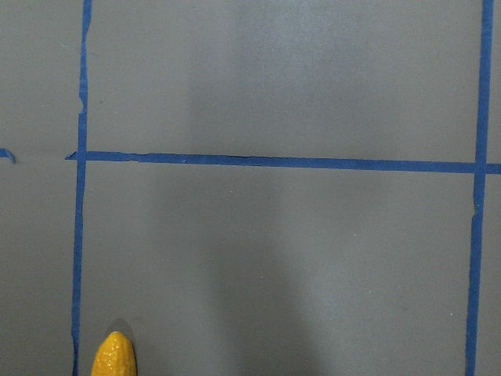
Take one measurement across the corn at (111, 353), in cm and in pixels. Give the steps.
Real size ≈ 3.7 cm
Opposite edges: (96, 353), (134, 353)
Apparent size = 134 - 96 = 38 px
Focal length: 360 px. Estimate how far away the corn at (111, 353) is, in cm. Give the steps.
Depth = focal length · real size / apparent size = 360 · 3.7 / 38 = 35.1 cm
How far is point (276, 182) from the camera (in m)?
0.365
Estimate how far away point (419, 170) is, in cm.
34.8
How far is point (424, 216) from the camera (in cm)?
34.9
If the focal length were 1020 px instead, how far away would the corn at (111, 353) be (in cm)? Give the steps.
Depth = focal length · real size / apparent size = 1020 · 3.7 / 38 = 99.3 cm
